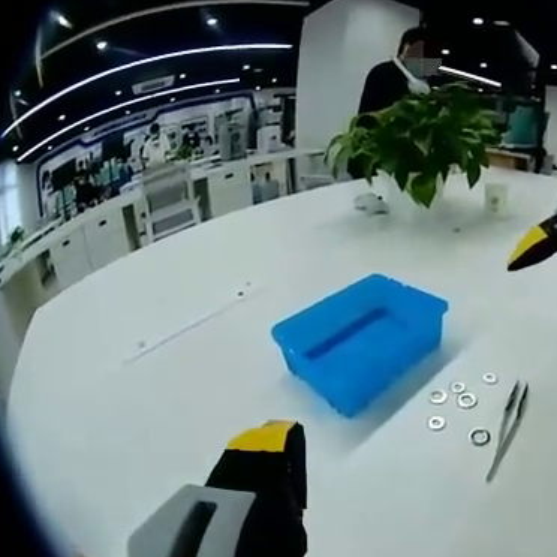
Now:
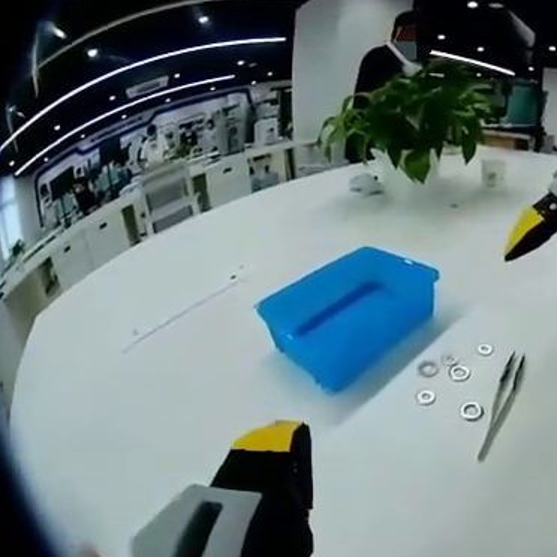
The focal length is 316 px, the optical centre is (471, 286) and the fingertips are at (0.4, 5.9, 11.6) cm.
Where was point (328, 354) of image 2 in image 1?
[341, 378]
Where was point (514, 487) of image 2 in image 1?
[519, 506]
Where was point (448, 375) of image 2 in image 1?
[456, 402]
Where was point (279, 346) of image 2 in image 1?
[291, 369]
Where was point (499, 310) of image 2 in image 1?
[503, 338]
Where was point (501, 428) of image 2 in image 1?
[507, 452]
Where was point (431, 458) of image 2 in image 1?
[442, 480]
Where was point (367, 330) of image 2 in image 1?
[378, 356]
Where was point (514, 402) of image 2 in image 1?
[518, 428]
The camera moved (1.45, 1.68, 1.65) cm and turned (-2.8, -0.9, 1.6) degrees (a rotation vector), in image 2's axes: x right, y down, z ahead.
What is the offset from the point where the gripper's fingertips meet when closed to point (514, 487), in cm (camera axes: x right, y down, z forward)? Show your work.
Same point in image 1: (519, 506)
Lens distortion: too large to triangulate
Estimated depth ≈ 18.7 cm
Right of the camera ≈ 3.0 cm
Down from the camera ≈ 14.0 cm
Offset = (right, down, depth) - fingertips = (3.0, 14.0, 18.7) - (0.4, 5.9, 11.6) = (2.6, 8.1, 7.1) cm
If I closed now, would that point be between the fingertips? no
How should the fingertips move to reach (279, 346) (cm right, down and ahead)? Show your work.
Same point in image 1: (291, 369)
Lens distortion: too large to triangulate
Estimated depth ≈ 27.6 cm
Right of the camera ≈ -19.7 cm
Down from the camera ≈ 6.1 cm
Offset = (right, down, depth) - fingertips = (-19.7, 6.1, 27.6) - (0.4, 5.9, 11.6) = (-20.1, 0.2, 16.0) cm
If I closed now, would that point be between the fingertips? no
